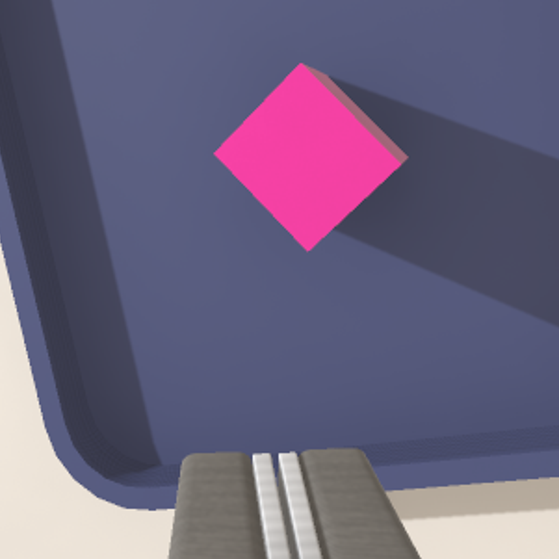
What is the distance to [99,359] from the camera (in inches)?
10.28

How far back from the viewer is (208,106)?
239mm

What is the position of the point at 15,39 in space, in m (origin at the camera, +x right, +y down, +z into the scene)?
(-0.085, -0.078, 0.247)

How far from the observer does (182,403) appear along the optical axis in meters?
0.258

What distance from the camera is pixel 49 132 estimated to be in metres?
0.250

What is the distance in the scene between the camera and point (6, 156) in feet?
0.783

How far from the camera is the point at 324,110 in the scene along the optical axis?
0.187m

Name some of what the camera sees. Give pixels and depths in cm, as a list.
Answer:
- block [309, 155]: 19.0 cm
- tray [431, 8]: 22.2 cm

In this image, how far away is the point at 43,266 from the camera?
0.250m

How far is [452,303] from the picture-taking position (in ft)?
0.775

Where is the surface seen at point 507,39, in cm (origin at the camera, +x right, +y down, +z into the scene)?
(6.1, -6.5, 22.1)
